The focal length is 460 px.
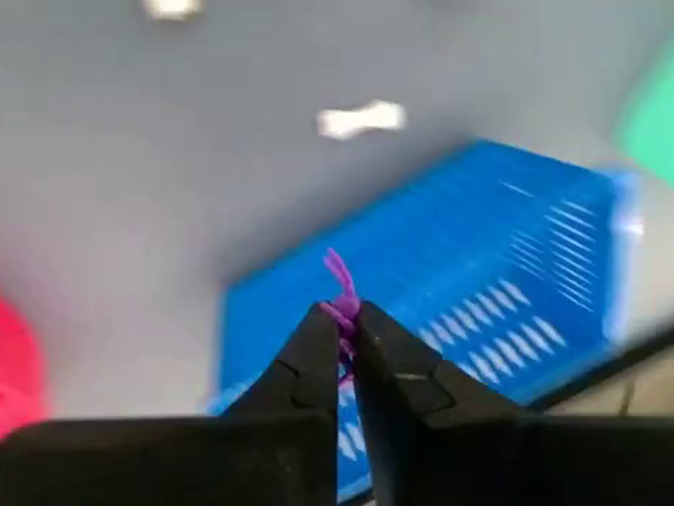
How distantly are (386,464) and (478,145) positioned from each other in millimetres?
144

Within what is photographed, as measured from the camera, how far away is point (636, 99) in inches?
8.33

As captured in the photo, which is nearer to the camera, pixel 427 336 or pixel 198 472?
pixel 198 472

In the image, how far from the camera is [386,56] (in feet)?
0.502

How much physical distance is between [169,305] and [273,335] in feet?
0.192

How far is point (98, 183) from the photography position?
14.1cm

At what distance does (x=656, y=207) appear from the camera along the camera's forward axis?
10.71 inches

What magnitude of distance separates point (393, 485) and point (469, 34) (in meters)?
0.146

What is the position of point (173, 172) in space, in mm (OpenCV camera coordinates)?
(-55, -27, 148)

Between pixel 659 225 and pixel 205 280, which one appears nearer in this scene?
pixel 205 280

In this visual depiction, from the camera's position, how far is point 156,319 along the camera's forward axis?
0.608 feet

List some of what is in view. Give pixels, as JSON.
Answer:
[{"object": "blue tray", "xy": [479, 267]}, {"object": "trinket", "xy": [334, 267]}]

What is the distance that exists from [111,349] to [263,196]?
3.68 inches

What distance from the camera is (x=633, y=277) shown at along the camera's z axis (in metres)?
0.314

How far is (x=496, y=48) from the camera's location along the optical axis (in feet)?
0.550

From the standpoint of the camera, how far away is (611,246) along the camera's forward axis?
0.565 ft

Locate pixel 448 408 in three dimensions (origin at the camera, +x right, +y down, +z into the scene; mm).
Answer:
(14, 20, 62)
